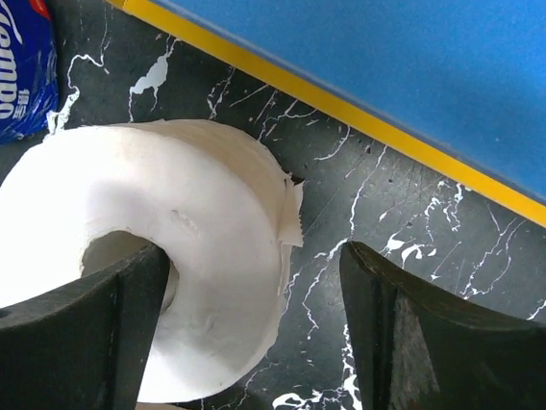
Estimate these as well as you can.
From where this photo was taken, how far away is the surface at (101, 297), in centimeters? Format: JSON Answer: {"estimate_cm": 9.3}
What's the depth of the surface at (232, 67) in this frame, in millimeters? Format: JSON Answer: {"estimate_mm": 214}
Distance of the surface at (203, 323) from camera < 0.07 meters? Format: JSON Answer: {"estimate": false}
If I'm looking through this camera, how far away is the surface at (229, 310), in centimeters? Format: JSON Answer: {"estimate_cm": 13.6}
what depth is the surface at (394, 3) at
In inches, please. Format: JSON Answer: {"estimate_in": 2.9}
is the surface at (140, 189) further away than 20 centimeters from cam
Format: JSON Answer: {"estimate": false}
